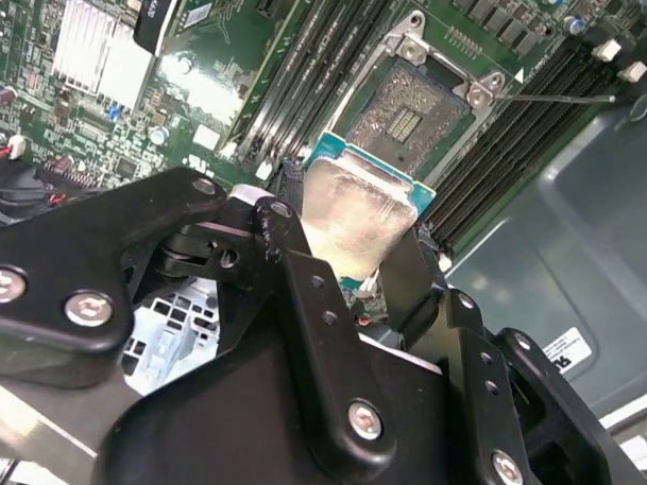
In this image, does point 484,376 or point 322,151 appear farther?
point 322,151

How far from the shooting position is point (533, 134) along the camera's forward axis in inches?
9.64

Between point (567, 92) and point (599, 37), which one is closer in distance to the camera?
point (599, 37)

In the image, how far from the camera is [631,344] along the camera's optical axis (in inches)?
6.68

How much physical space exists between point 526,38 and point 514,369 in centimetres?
18.1

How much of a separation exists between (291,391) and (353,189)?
84 millimetres

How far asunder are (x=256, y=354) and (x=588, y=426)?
75 mm

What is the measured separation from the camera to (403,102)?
0.234 metres

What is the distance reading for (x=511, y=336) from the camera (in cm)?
11.1

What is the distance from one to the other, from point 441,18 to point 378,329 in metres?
0.234

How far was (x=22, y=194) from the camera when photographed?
0.264 m

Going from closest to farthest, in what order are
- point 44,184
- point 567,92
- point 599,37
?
1. point 599,37
2. point 567,92
3. point 44,184

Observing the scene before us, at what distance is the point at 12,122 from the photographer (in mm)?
247

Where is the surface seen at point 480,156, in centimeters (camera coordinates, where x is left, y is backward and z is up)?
(-9.5, -25.3, 5.2)

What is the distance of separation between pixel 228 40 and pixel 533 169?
193mm

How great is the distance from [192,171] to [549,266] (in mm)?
197

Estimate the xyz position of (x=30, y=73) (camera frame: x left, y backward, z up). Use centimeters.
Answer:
(16.2, -23.0, 9.4)

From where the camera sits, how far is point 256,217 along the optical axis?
0.358 feet

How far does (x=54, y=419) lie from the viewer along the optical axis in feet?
0.179

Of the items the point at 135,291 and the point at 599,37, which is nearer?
the point at 135,291

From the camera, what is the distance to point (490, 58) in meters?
0.222

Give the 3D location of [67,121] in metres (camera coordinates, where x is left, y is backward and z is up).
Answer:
(0.151, -0.245, 0.071)

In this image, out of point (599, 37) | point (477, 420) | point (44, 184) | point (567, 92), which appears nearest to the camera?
point (477, 420)
